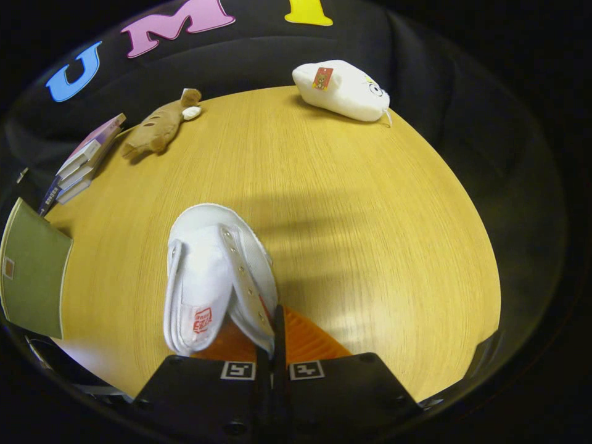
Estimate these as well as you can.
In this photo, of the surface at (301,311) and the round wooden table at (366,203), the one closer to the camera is the surface at (301,311).
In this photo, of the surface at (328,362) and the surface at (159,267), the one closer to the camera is the surface at (328,362).
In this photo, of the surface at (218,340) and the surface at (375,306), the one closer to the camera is the surface at (218,340).
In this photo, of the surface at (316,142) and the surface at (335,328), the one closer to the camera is the surface at (335,328).
